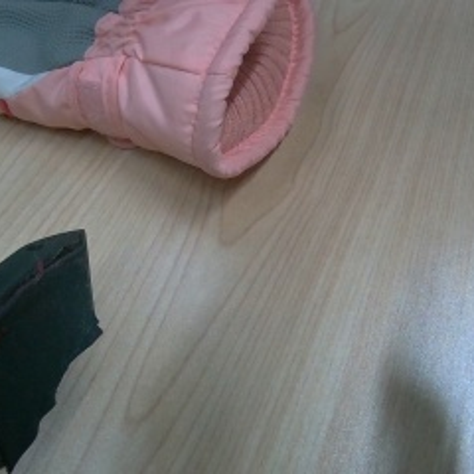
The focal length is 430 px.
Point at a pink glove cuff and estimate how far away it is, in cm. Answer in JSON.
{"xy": [184, 83], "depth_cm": 12.5}
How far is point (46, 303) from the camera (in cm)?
7.5
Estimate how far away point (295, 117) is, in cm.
17.2
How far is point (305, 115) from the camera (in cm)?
17.4
